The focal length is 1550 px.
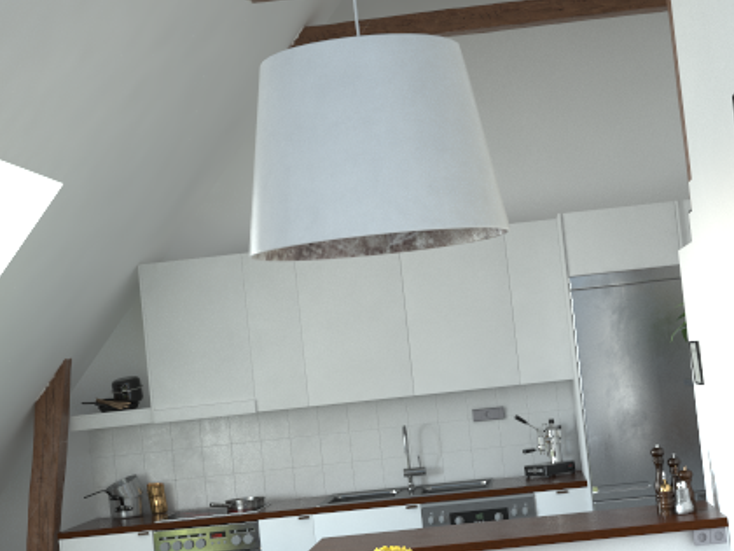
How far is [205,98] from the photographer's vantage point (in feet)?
26.4

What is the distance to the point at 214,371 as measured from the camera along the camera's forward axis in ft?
29.0

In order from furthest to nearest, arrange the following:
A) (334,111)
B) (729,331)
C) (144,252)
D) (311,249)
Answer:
(144,252) → (729,331) → (311,249) → (334,111)

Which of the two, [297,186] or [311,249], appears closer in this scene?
[297,186]

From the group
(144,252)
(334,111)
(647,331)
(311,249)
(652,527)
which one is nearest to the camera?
(334,111)

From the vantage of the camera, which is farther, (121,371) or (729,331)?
(121,371)

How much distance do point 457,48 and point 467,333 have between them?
15.6 feet

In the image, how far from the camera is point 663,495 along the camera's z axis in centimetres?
624

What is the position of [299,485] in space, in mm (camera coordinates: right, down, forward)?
(-397, 1244, 9213)

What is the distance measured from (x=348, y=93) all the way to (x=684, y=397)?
15.9ft

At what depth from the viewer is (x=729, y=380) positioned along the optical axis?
18.0 feet

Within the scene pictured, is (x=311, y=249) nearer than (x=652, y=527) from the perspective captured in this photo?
Yes

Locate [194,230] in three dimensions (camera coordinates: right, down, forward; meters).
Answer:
(-1.03, -0.27, 9.35)

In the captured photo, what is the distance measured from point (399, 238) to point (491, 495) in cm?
415

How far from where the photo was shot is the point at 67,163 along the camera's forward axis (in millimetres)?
6785

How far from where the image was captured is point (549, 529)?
6.20 m

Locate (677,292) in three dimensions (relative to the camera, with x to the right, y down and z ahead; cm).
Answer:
(167, 9, 829)

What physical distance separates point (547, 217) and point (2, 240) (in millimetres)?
3496

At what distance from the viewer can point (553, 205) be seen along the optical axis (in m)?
9.15

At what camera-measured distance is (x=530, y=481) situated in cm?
860

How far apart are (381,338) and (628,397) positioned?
1.43 m

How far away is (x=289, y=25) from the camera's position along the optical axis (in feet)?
28.3

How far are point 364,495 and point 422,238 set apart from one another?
4.89 m
